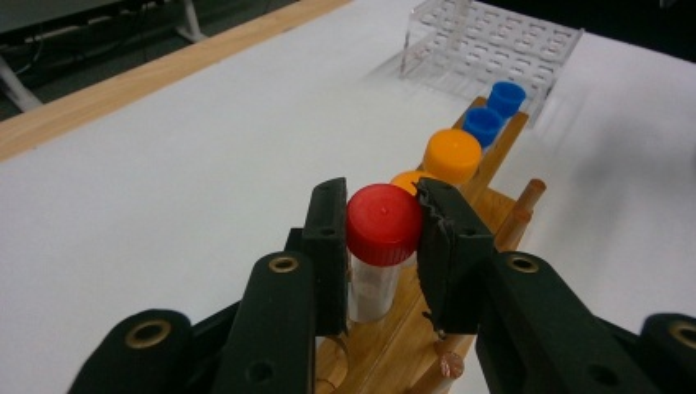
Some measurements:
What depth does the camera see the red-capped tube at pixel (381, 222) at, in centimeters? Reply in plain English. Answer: About 8.7 centimetres from the camera.
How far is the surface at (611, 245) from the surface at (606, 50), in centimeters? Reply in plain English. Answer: Straight line: 35.6 centimetres.
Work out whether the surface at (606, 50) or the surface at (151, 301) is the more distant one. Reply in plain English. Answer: Farther: the surface at (606, 50)
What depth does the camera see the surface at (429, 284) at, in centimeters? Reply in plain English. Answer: 8.4 centimetres from the camera.
